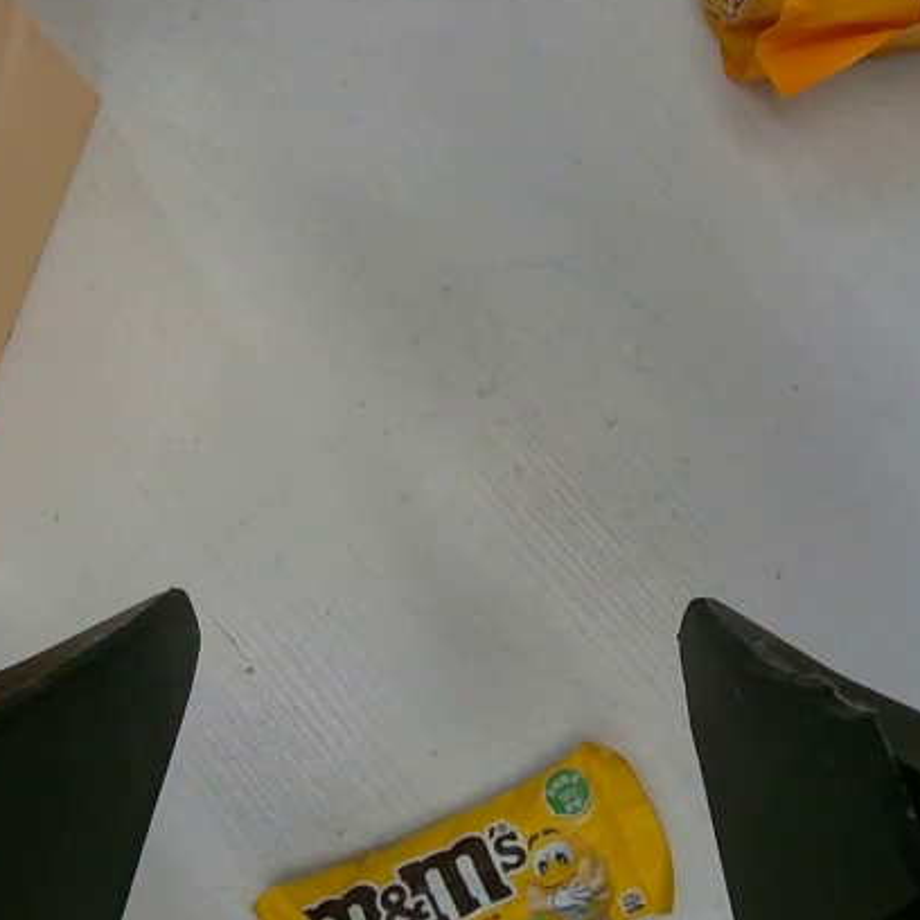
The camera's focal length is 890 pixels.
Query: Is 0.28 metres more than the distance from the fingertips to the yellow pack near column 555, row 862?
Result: Yep.
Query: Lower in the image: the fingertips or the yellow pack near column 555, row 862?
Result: The yellow pack near column 555, row 862.
